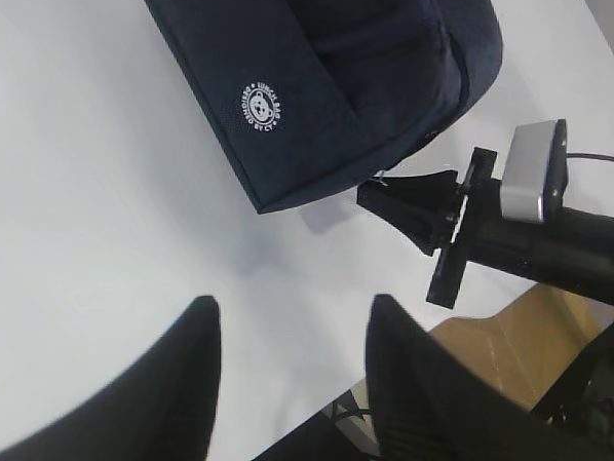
Relative to my fingers, the bag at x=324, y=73 is on my right.
The remaining forward travel before the fingers are even with the bag is 0.24 m.
Taken left-right from the claw, the round white logo is located 0.02 m to the left.
The forward offset of the round white logo from the gripper's fingertips along the tool axis is 0.28 m.
